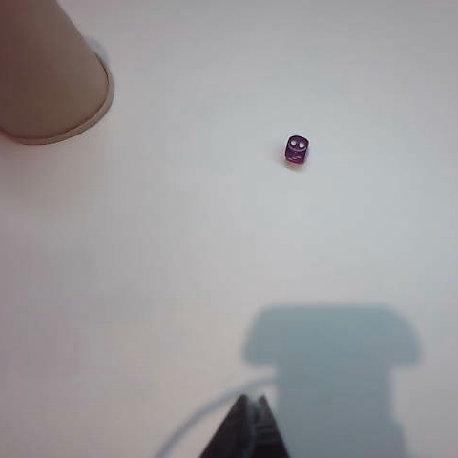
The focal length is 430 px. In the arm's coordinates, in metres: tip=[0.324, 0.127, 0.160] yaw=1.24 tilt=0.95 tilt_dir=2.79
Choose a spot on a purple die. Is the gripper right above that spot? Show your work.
Purple die: pixel (297, 148)
Spot straight below the gripper: (268, 404)
Offset right in the image ≈ 0.012 m
Offset up in the image ≈ 0.136 m
Image right, in the arm's axes = (cos(yaw), sin(yaw)) = (cos(1.24), sin(1.24)) = (0.325, 0.946)
Image up, in the arm's axes = (-sin(yaw), cos(yaw)) = (-0.946, 0.325)
Move = offset right * image right + offset up * image up = 0.012 * (0.325, 0.946) + 0.136 * (-0.946, 0.325) = (-0.125, 0.056) m
New position = tip + move = (0.324, 0.127) + (-0.125, 0.056) = (0.199, 0.183) m
Length of the move = sqrt((-0.125)^2 + 0.056^2) = 0.137 m
Lined up (within 0.02 m)? 0.137 >= 0.02, so no
